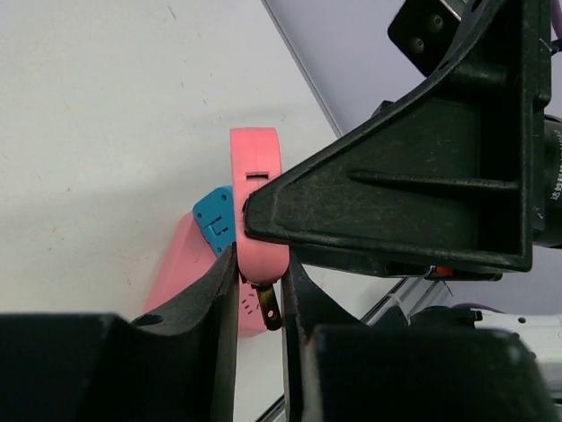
Q: From the camera's point of view, is the point at (x=370, y=214) more than 200 mm away?
[A] No [B] Yes
A: A
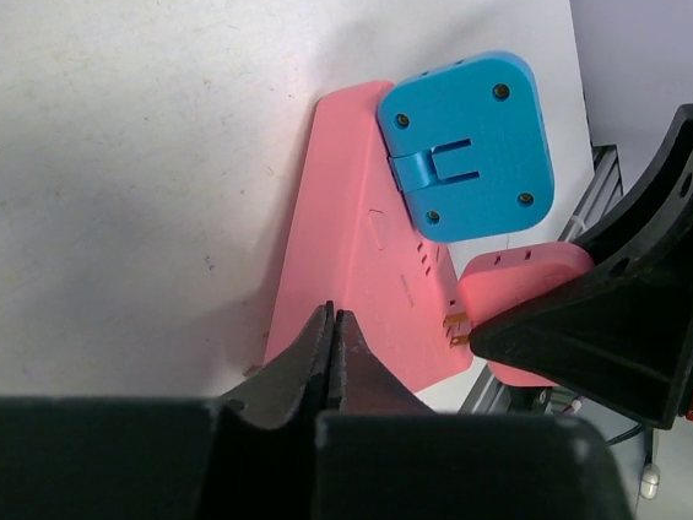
Q: From the camera's point of view, is the point at (x=237, y=123) more than 76 mm away?
[A] Yes [B] No
A: A
